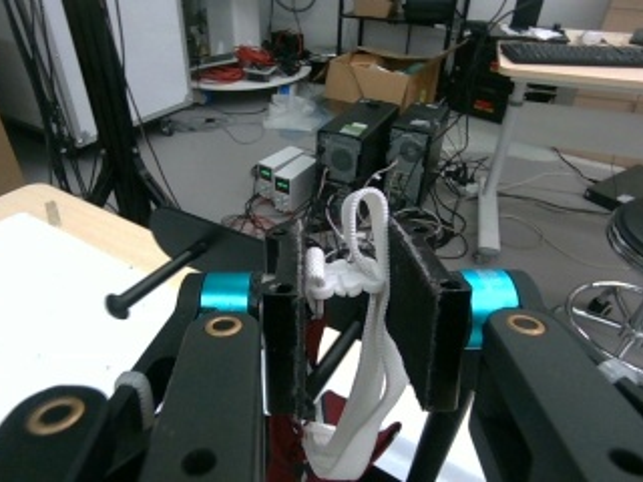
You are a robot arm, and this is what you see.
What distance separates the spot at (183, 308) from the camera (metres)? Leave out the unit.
0.079

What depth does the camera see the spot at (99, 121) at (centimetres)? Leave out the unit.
123.4

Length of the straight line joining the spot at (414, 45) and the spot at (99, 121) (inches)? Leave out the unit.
86.4

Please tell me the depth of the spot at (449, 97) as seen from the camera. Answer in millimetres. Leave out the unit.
2545

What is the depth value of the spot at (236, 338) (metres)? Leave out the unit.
0.064

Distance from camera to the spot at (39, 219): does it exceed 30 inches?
nope

